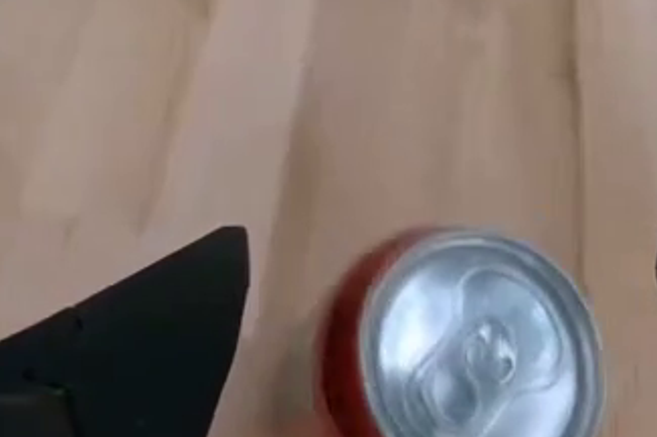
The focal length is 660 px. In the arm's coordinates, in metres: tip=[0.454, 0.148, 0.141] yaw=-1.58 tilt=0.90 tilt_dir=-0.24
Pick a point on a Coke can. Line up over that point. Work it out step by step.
Coke can: pixel (451, 375)
Spot straight below the gripper: (406, 294)
Error right in the picture ≈ 0.010 m
Error up in the picture ≈ -0.015 m
Picture right, in the arm's axes = (cos(yaw), sin(yaw)) = (cos(-1.58), sin(-1.58)) = (-0.009, -1.000)
Picture up, in the arm's axes = (-sin(yaw), cos(yaw)) = (1.000, -0.009)
Move = error right × picture right + error up × picture up = 0.010 × (-0.009, -1.000) + (-0.015) × (1.000, -0.009) = (-0.015, -0.010) m
Target = tip + move = (0.454, 0.148) + (-0.015, -0.010) = (0.439, 0.138) m
Distance to move = √((-0.015)² + (-0.010)²) = 0.018 m
Lined up before the move (within 0.02 m)? 0.018 < 0.02, so yes
